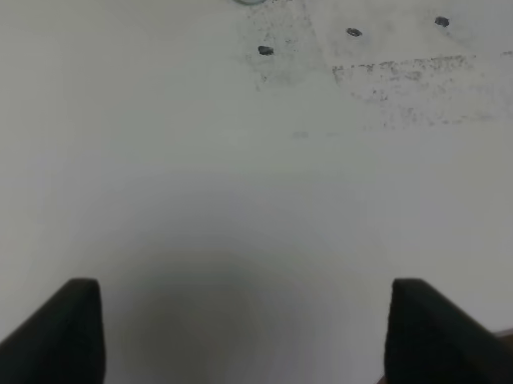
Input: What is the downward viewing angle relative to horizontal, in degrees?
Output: about 61 degrees
